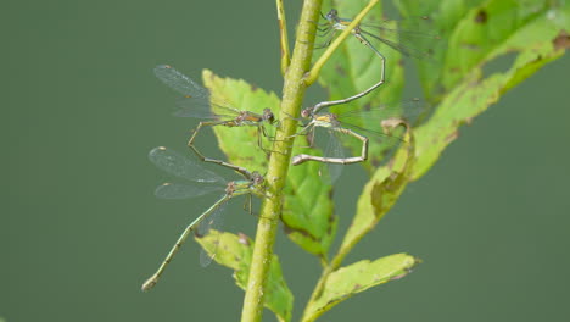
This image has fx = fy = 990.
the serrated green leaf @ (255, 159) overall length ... 5.3 cm.
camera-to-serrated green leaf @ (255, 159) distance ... 23.5 cm.
